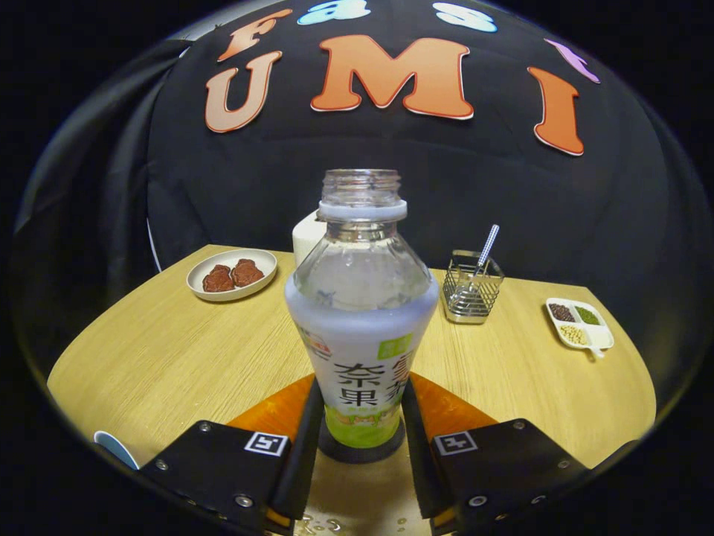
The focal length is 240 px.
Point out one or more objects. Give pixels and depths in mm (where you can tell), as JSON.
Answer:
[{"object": "wire basket", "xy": [472, 295]}, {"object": "counter", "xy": [179, 356], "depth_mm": 255}, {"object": "dark round coaster", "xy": [361, 452]}, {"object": "plate", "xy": [231, 274], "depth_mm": 450}, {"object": "divided dish", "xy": [579, 324]}, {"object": "bottle", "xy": [361, 313], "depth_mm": 74}]

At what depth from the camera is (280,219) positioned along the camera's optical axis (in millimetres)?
602

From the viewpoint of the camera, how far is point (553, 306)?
1.124 feet

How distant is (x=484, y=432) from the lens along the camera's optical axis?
0.203 ft

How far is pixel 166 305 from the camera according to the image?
1.213ft

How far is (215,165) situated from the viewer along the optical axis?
591mm

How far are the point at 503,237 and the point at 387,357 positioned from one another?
0.50 metres

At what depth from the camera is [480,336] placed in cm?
31.7

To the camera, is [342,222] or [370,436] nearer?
[342,222]

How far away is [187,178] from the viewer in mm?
651

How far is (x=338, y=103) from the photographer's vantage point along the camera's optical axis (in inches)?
16.34

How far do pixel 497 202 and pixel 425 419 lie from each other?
1.611 feet

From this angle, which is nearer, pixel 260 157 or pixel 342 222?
pixel 342 222

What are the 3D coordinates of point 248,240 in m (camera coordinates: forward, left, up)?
(0.679, 0.327, 0.096)

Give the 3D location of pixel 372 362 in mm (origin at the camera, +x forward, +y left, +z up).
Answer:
(82, -6, -39)

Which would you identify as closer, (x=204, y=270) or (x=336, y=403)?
(x=336, y=403)

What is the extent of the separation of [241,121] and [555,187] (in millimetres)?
802

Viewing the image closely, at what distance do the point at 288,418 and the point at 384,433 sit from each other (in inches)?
3.20
